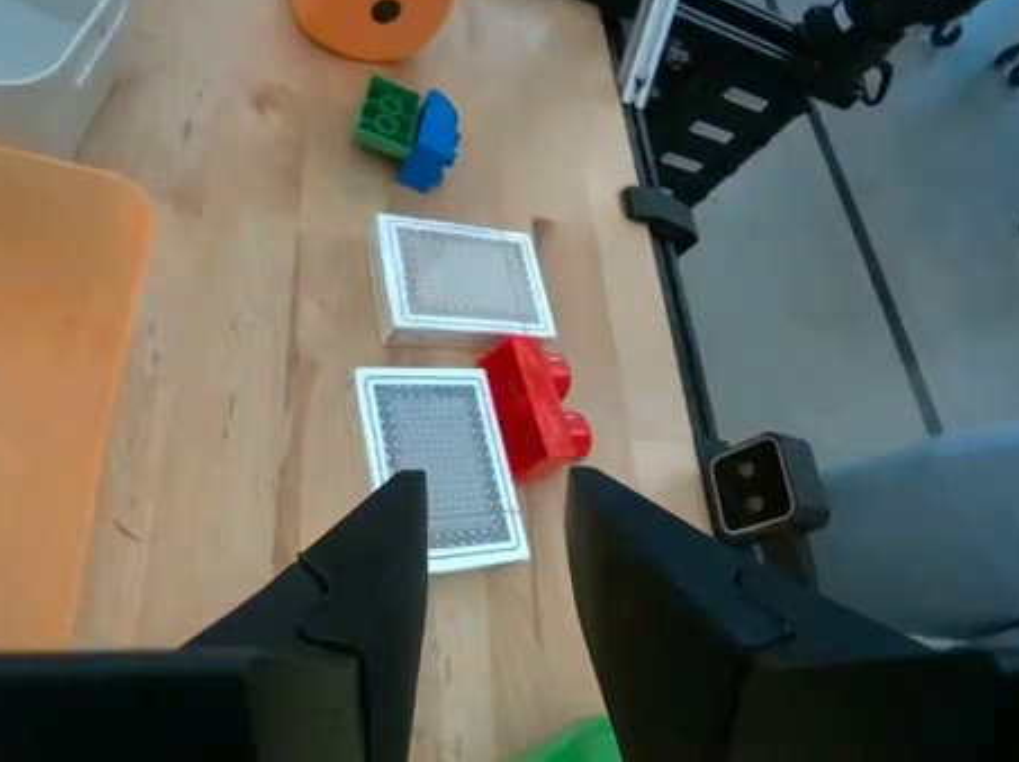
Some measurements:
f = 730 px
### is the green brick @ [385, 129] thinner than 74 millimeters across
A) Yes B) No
A

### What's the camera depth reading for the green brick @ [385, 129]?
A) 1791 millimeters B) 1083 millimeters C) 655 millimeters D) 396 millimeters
D

